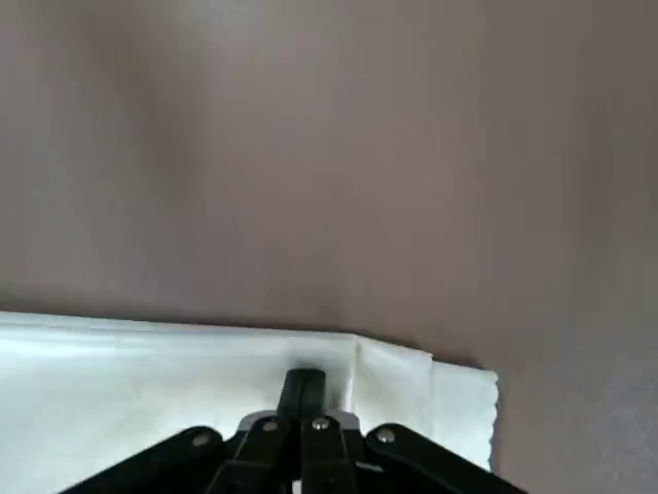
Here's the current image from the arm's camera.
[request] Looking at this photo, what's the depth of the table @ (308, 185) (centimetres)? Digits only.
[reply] 16.2
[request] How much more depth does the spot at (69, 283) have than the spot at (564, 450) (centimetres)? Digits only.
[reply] 2.3
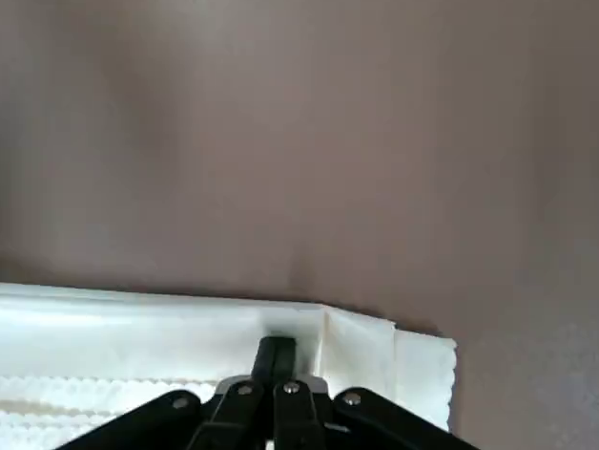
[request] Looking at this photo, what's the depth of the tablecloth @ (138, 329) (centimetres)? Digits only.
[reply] 15.6
